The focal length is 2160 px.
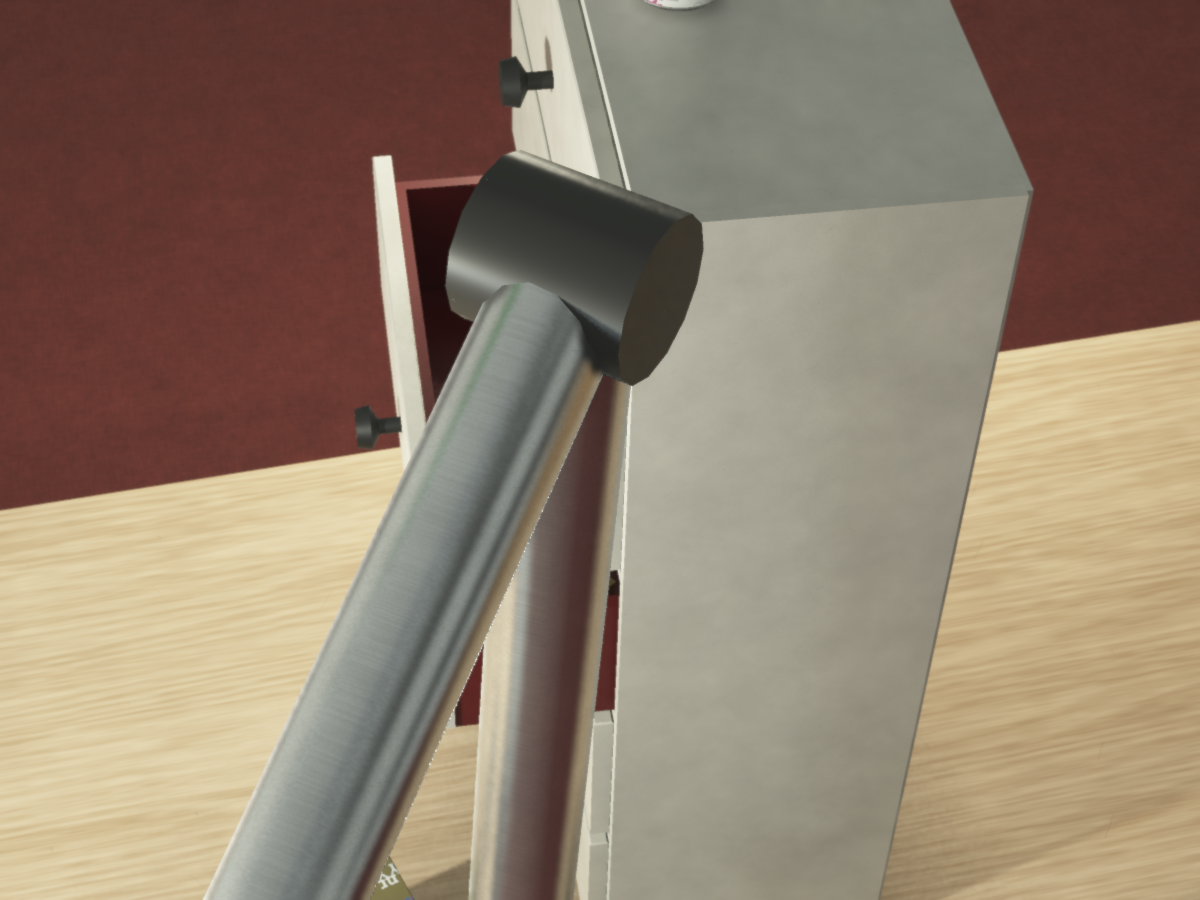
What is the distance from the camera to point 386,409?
2.84 metres

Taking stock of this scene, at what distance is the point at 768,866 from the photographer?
1.39 metres

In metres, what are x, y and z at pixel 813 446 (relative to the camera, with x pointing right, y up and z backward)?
(0.109, 0.002, -1.099)

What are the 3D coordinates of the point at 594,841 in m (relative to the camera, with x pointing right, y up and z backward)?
(-0.003, -0.246, -1.359)

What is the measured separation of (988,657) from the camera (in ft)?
5.33

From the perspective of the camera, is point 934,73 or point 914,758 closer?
point 934,73

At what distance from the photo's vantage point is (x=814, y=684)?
4.097ft

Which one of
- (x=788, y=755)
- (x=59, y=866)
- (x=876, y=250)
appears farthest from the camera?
(x=59, y=866)

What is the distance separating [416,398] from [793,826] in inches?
14.25

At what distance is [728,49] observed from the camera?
3.505 ft

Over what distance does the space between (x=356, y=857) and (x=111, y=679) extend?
2.904 ft

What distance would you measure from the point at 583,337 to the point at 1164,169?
257.7 cm

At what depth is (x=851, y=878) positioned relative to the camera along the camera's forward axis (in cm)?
141.1

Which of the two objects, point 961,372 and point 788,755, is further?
point 788,755

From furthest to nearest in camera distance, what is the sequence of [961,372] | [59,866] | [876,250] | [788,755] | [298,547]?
[298,547], [59,866], [788,755], [961,372], [876,250]

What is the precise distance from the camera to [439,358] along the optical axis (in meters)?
1.45

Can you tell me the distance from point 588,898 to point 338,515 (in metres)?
0.44

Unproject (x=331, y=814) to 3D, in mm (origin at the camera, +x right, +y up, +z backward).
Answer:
(-93, -126, -750)

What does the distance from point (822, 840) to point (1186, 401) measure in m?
0.64

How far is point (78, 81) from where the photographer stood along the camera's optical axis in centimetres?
330.9

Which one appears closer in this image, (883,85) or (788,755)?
(883,85)

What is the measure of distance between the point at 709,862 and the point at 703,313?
1.576ft

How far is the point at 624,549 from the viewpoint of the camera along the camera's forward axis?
113.6cm
